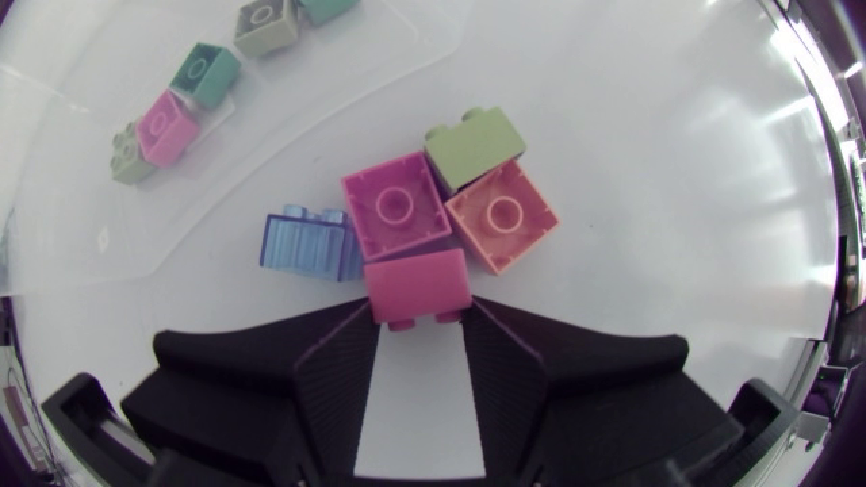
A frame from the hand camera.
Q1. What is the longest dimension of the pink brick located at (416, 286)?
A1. 2.9 centimetres.

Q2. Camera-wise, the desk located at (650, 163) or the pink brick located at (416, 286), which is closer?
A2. The pink brick.

